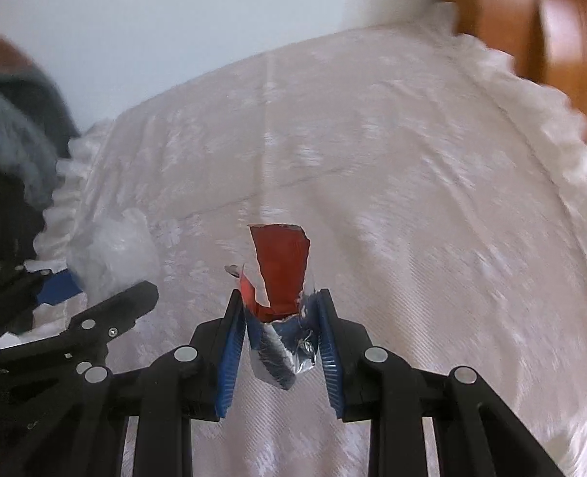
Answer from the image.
**Question:** What's the distance to the spot at pixel (x=74, y=173) from the camera position? Tell me briefly.
**Answer:** Measured from the camera, the spot at pixel (x=74, y=173) is 401 millimeters away.

**Question:** What's the distance to the spot at pixel (x=60, y=307) from the camera position? Tell me briefly.
**Answer:** Measured from the camera, the spot at pixel (x=60, y=307) is 296 millimeters away.

**Question:** What's the distance to the spot at pixel (x=448, y=33) from the camera position? Tell me briefly.
**Answer:** Measured from the camera, the spot at pixel (x=448, y=33) is 323 millimeters away.

